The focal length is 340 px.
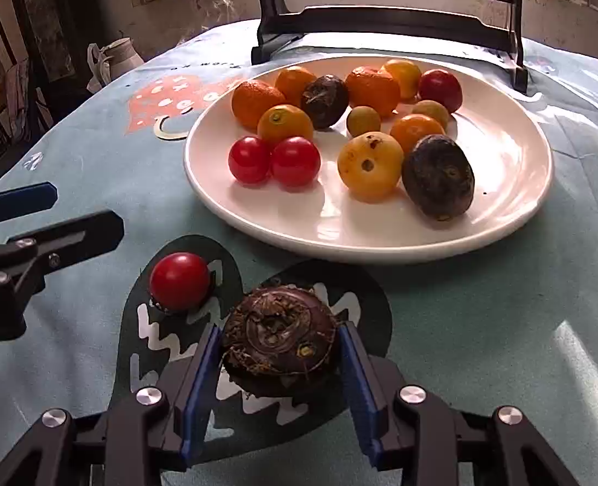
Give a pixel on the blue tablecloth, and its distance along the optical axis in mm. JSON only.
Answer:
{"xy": [506, 328], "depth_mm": 133}

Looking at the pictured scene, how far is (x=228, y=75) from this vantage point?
1.236 ft

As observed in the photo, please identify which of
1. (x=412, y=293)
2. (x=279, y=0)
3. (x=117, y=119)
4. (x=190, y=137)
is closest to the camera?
(x=412, y=293)

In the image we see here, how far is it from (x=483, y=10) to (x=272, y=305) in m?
1.08

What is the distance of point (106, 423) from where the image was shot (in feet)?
0.21

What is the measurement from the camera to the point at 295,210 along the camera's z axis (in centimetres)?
19.3

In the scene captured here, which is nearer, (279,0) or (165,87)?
(165,87)

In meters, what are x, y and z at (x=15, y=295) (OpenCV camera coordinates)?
(-0.080, 0.015, 0.069)

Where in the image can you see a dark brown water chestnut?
(280, 337)

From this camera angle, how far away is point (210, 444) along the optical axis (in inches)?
4.77

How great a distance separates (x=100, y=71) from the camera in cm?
85.4

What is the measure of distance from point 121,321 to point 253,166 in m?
0.12

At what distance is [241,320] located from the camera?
0.11 metres

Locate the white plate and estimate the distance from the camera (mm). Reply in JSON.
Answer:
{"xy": [506, 196], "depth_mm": 169}

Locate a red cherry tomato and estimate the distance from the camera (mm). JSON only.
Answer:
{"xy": [180, 279], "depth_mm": 156}

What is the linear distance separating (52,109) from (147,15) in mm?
831

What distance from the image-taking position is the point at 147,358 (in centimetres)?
15.2

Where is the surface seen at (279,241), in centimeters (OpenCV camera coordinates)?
(-0.8, -0.1, 13.9)

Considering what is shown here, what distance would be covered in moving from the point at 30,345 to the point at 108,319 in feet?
0.22

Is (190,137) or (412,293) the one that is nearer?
(412,293)

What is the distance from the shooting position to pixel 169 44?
3.816 feet
